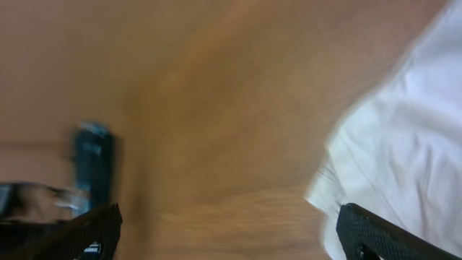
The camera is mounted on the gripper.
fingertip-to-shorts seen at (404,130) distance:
10 inches
